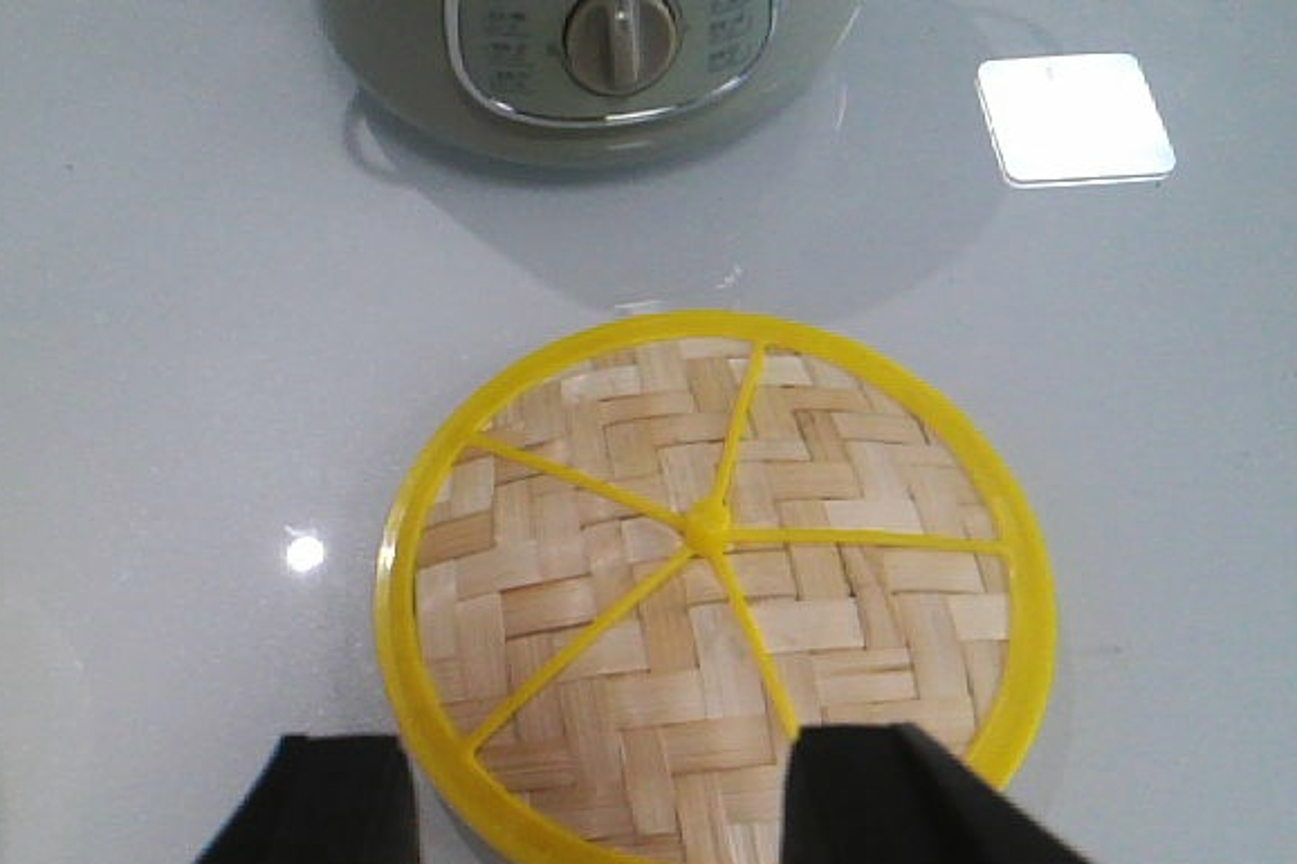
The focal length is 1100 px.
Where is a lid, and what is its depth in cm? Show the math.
Location: (714, 602)
Edges: (428, 777), (981, 437)
Size in pixels = sqrt((981 - 428)**2 + (777 - 437)**2) = 649 px
Actual size ~ 22.1 cm
Distance = focal length * actual size / size in pixels = 1100 * 22.1 / 649 = 37.5 cm
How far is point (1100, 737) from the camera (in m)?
0.35
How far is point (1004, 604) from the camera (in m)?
0.35
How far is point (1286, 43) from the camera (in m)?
0.52
